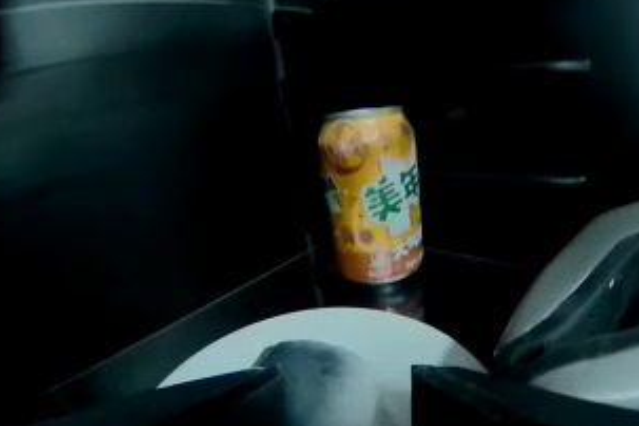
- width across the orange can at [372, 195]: 6.0 centimeters
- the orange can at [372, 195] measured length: 11.4 centimeters
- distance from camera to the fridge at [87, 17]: 16.1 centimeters
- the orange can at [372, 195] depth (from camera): 19.1 centimeters
